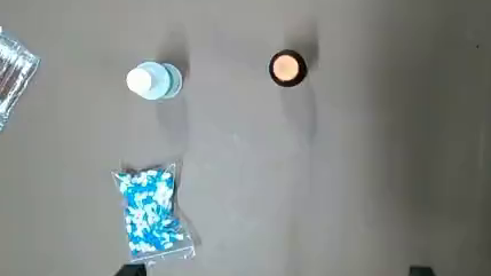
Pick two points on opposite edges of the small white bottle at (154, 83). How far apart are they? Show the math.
Actual size ≈ 4.6 cm
Endpoints: (154, 62), (154, 100)
Size in pixels = 100 - 62 = 38 px
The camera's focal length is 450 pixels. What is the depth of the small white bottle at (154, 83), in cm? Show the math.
Distance from the camera = focal length · actual size / size in pixels = 450 · 4.6 / 38 = 54.5 cm
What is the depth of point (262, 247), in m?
0.626
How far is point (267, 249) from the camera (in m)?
0.626
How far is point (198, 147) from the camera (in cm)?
61.3
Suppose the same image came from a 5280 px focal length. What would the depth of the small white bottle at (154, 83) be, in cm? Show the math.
Distance from the camera = focal length · actual size / size in pixels = 5280 · 4.6 / 38 = 639.2 cm
